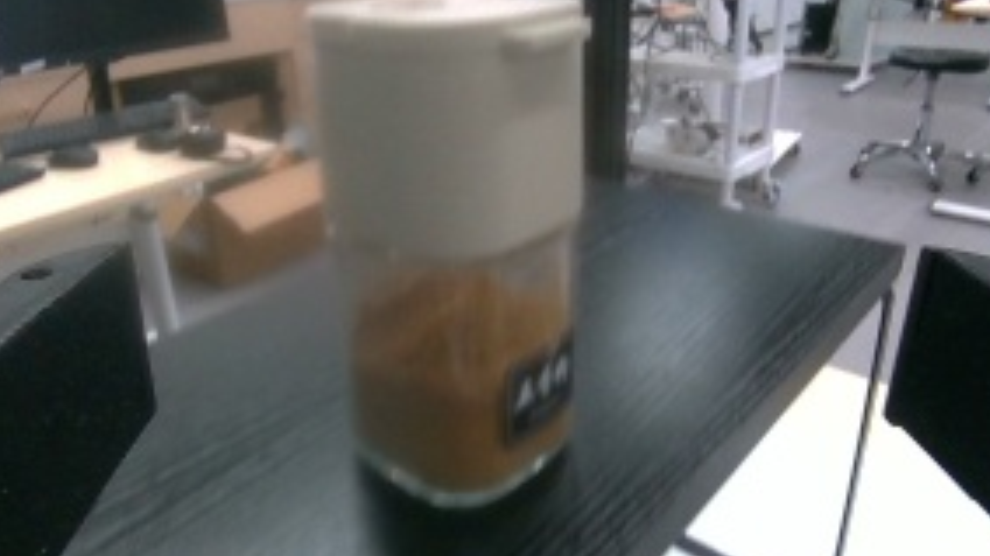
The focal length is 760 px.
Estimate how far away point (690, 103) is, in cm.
336.1
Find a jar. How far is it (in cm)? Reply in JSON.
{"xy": [453, 243], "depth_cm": 17.1}
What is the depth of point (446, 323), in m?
0.18
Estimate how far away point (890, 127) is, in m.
3.61
